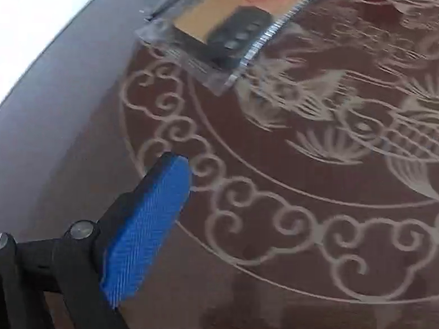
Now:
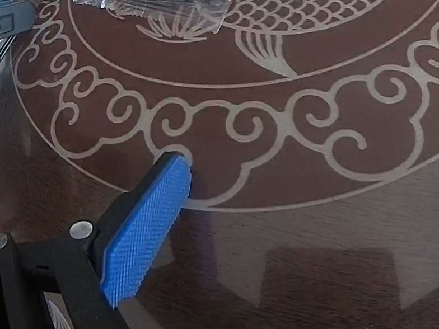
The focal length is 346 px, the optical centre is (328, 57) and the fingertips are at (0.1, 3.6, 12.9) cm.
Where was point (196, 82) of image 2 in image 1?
[359, 202]
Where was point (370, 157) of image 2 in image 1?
out of view
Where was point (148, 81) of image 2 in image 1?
[312, 198]
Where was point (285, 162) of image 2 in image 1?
[437, 263]
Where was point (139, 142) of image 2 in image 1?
[316, 253]
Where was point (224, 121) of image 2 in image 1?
[390, 235]
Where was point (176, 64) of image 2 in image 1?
[337, 184]
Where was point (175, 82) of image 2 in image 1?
[340, 201]
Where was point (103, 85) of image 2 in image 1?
[264, 198]
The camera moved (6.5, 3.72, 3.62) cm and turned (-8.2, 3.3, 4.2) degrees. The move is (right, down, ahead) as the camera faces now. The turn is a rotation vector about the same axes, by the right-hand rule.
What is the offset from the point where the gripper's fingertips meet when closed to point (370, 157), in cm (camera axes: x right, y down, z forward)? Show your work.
Same point in image 1: out of view, so can't triangulate
Depth: about 11.6 cm
Right of the camera: about 1.5 cm
Down from the camera: about 3.5 cm
Offset = (right, down, depth) - fingertips = (1.5, 3.5, 11.6) - (0.1, 3.6, 12.9) = (1.4, -0.1, -1.3) cm
Between the fingers? yes
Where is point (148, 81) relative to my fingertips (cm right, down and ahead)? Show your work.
Same point in image 1: (312, 198)
Lens distortion: too large to triangulate
Depth: about 13.5 cm
Right of the camera: about -7.8 cm
Down from the camera: about 1.0 cm
Offset = (right, down, depth) - fingertips = (-7.8, 1.0, 13.5) - (0.1, 3.6, 12.9) = (-7.9, -2.6, 0.6) cm
Between the fingers? no
